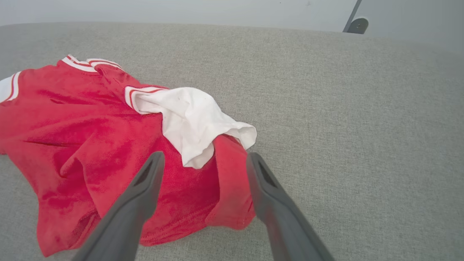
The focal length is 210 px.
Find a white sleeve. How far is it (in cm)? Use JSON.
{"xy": [196, 122], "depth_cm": 19.4}
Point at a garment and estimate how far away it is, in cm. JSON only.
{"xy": [70, 116], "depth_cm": 24.2}
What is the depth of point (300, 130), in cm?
24.7
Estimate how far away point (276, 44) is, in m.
0.342
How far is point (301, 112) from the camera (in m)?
0.260
